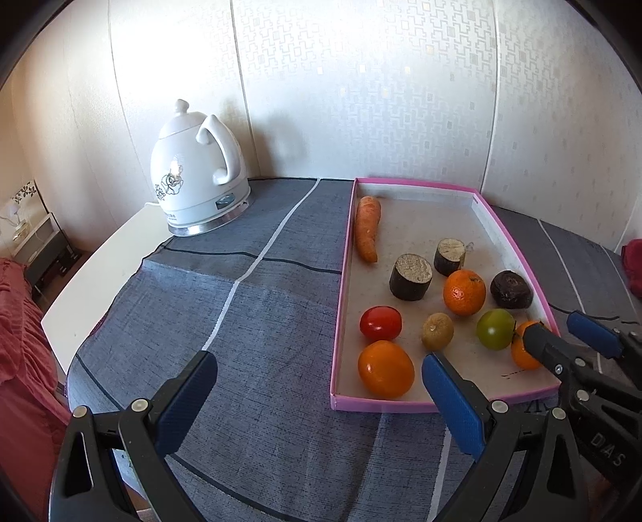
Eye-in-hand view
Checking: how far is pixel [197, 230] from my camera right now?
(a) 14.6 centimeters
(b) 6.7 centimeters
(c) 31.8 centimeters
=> c
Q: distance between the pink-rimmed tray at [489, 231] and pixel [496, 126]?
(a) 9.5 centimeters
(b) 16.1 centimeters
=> b
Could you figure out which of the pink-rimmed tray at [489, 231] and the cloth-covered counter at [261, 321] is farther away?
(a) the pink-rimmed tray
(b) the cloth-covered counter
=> a
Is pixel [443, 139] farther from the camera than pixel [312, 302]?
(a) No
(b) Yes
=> b
